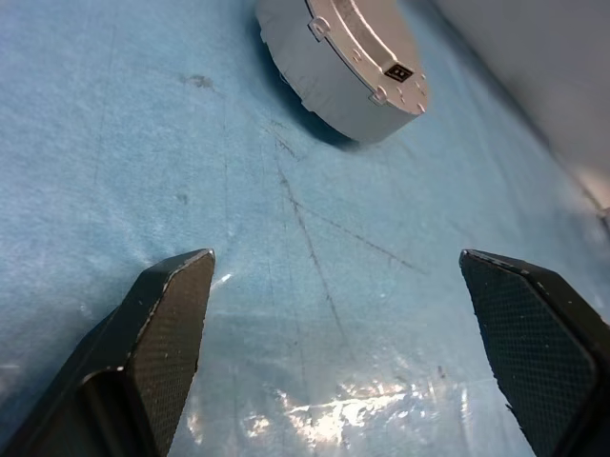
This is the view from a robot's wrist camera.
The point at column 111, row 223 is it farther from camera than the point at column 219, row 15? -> no
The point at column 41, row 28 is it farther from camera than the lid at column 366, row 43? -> no
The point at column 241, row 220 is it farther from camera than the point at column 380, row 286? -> no
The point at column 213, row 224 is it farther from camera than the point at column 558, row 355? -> yes
